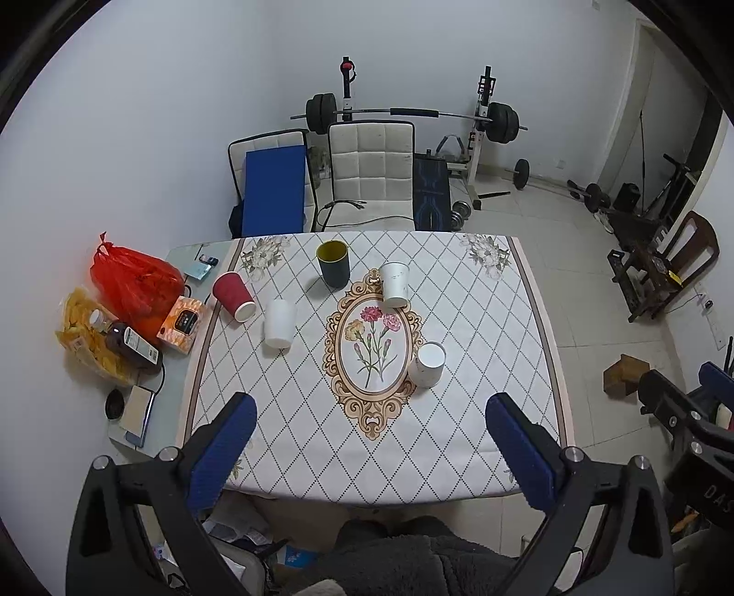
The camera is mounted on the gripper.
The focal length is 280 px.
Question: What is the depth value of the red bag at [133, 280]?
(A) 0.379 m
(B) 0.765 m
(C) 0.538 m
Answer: (C) 0.538 m

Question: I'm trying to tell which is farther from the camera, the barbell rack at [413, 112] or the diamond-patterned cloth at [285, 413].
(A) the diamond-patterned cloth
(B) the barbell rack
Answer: (B) the barbell rack

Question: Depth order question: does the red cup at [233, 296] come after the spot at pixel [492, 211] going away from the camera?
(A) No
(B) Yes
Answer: (A) No

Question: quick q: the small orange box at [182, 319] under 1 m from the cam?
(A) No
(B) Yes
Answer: (B) Yes

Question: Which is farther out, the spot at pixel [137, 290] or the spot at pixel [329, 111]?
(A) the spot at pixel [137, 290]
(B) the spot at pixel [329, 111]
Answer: (B) the spot at pixel [329, 111]

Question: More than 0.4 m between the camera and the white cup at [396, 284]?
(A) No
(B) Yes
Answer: (B) Yes

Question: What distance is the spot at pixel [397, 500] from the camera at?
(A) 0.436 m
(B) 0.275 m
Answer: (A) 0.436 m

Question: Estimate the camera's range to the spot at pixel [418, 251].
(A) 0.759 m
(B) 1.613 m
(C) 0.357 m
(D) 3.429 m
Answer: (A) 0.759 m

